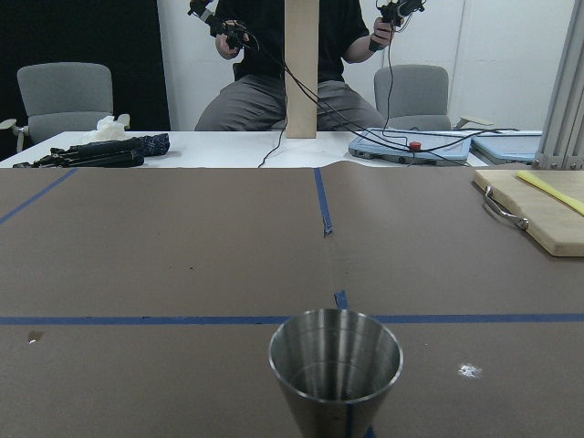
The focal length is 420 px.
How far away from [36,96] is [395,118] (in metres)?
1.811

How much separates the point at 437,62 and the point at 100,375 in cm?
257.8

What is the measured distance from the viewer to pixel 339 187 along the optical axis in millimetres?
625

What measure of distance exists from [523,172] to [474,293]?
312mm

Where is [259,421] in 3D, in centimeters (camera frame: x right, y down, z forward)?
(-2.0, 12.3, 26.2)

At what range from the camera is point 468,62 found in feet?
8.052

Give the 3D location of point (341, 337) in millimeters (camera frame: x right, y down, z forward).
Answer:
(20, 48, 174)

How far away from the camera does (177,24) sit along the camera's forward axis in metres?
2.290

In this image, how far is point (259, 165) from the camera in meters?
1.048

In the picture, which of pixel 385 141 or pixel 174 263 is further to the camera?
pixel 385 141

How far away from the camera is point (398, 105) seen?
7.008 ft

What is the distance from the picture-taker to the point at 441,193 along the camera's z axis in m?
0.603

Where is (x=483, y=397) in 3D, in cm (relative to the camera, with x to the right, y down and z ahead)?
(12.5, 11.6, 27.8)

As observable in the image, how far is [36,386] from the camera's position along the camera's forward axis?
0.288 meters

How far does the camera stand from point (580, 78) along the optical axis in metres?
0.627

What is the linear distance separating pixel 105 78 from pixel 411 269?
2237mm

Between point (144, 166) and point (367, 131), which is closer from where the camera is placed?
point (144, 166)

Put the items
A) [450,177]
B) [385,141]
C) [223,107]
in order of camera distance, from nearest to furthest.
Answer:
[450,177]
[385,141]
[223,107]

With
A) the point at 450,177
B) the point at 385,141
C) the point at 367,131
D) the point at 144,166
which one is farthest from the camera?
the point at 367,131

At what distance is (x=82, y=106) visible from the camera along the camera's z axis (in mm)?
2223

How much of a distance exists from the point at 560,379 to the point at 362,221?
273 millimetres

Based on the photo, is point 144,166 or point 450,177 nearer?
point 450,177

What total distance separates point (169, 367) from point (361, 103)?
133.0cm
